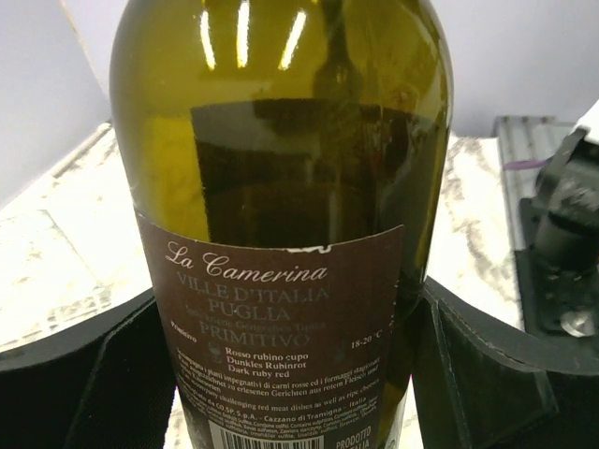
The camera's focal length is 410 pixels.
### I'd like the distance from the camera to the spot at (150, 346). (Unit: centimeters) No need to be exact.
About 10 centimeters from the camera.

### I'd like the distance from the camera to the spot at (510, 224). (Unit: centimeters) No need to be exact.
About 49 centimeters from the camera.

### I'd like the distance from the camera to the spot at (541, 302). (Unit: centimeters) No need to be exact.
About 40 centimeters from the camera.

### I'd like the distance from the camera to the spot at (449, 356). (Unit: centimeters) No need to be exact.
About 9 centimeters from the camera.

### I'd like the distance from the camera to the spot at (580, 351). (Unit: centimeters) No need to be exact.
About 35 centimeters from the camera.

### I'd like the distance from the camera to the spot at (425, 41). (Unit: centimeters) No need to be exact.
About 7 centimeters from the camera.

